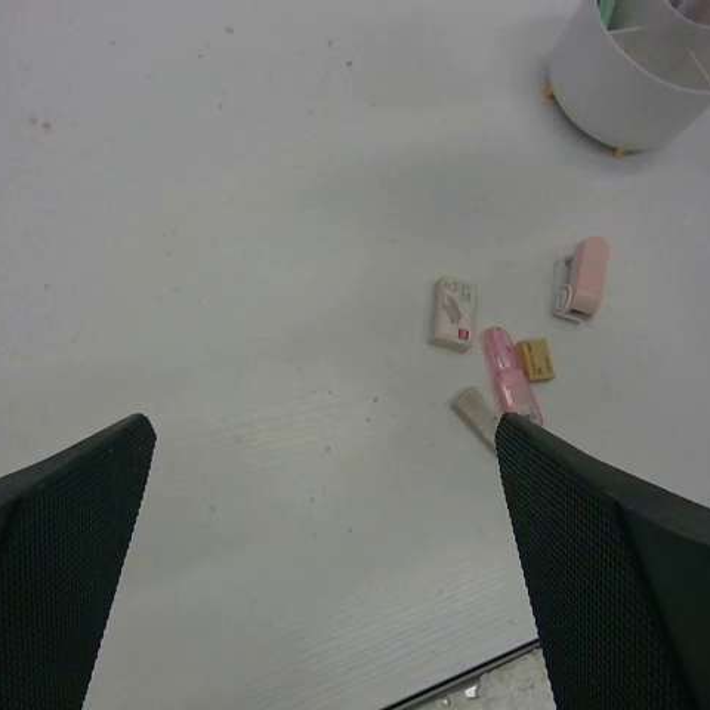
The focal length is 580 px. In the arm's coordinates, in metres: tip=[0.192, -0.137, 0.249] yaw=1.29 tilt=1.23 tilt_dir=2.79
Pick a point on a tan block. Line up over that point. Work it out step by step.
Tan block: at (536, 360)
Going straight down, the gripper lands at: (257, 535)
Offset right in the picture ≈ 0.206 m
Offset up in the picture ≈ 0.131 m
Picture right, in the arm's axes = (cos(yaw), sin(yaw)) = (cos(1.29), sin(1.29)) = (0.277, 0.961)
Picture up, in the arm's axes = (-sin(yaw), cos(yaw)) = (-0.961, 0.277)
Move = offset right × picture right + offset up × picture up = 0.206 × (0.277, 0.961) + 0.131 × (-0.961, 0.277) = (-0.069, 0.234) m
New position = tip + move = (0.192, -0.137) + (-0.069, 0.234) = (0.123, 0.097) m
Length of the move = √((-0.069)² + 0.234²) = 0.244 m
Lined up before moving (within 0.02 m)? 0.244 ≥ 0.02, so no
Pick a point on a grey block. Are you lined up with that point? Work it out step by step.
Grey block: at (474, 416)
Going straight down, the gripper lands at: (257, 535)
Offset right in the picture ≈ 0.153 m
Offset up in the picture ≈ 0.085 m
Picture right, in the arm's axes = (cos(yaw), sin(yaw)) = (cos(1.29), sin(1.29)) = (0.277, 0.961)
Picture up, in the arm's axes = (-sin(yaw), cos(yaw)) = (-0.961, 0.277)
Move = offset right × picture right + offset up × picture up = 0.153 × (0.277, 0.961) + 0.085 × (-0.961, 0.277) = (-0.039, 0.171) m
New position = tip + move = (0.192, -0.137) + (-0.039, 0.171) = (0.153, 0.034) m
Length of the move = √((-0.039)² + 0.171²) = 0.175 m
Lined up (within 0.02 m)? 0.175 ≥ 0.02, so no
